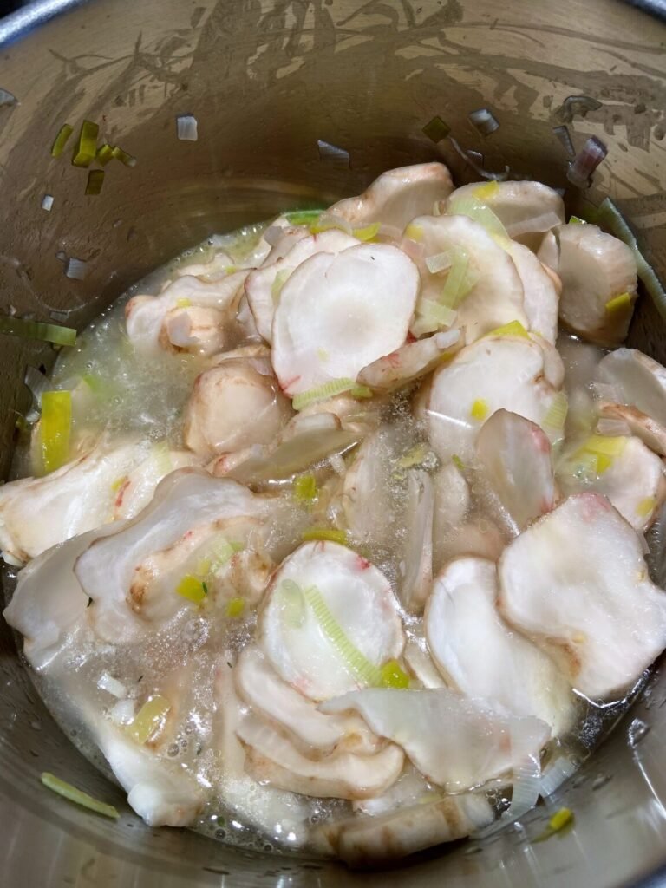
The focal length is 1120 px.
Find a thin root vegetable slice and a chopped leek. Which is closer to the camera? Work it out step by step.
Thin root vegetable slice: at (341, 315), depth ≈ 29.9 cm
Chopped leek: at (342, 640), depth ≈ 26.2 cm
Comparison: 26.2 < 29.9
Closer: chopped leek
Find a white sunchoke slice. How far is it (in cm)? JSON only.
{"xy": [446, 732], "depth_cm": 25.0}
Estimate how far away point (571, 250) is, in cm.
30.9
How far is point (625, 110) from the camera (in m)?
0.301
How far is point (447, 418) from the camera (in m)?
0.289
